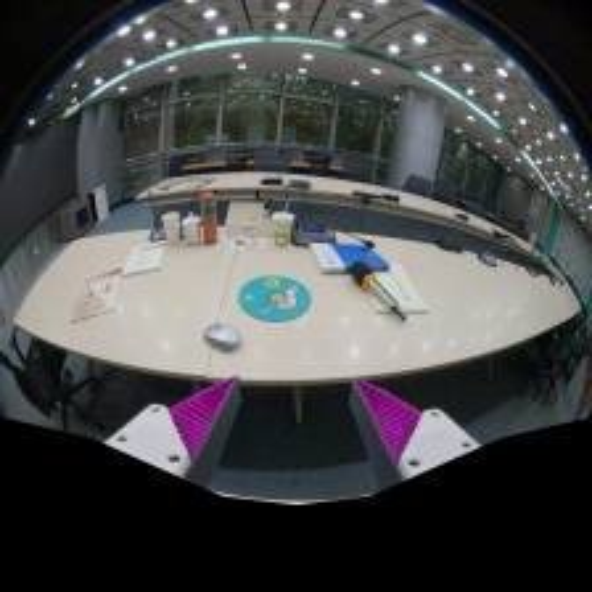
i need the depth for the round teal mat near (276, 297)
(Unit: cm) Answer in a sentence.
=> It's roughly 70.5 centimetres from the lens.
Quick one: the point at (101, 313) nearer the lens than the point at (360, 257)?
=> yep
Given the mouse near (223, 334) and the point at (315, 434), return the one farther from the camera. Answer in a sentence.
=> That's the point at (315, 434).
